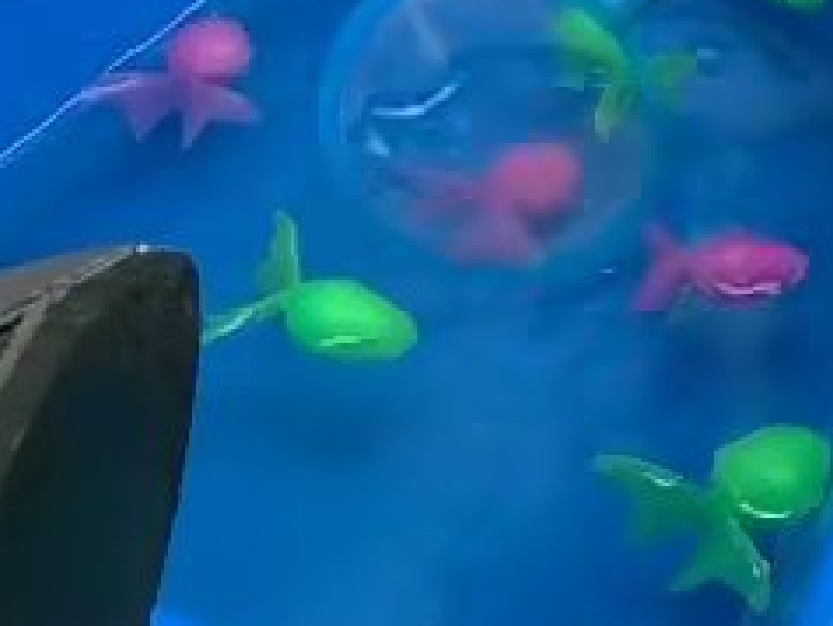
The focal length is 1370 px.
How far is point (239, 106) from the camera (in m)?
0.29
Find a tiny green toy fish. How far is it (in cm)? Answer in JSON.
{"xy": [768, 473], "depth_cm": 23.0}
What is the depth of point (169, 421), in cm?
9.0
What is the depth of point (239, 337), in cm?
25.2
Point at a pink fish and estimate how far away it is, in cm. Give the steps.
Pixel: (736, 271)
Edge pixels: (649, 269), (806, 269)
Size in the image = 806 - 649 = 157 px
Actual size ≈ 3.2 cm
Distance = focal length * actual size / size in the image = 1370 * 3.2 / 157 = 27.9 cm
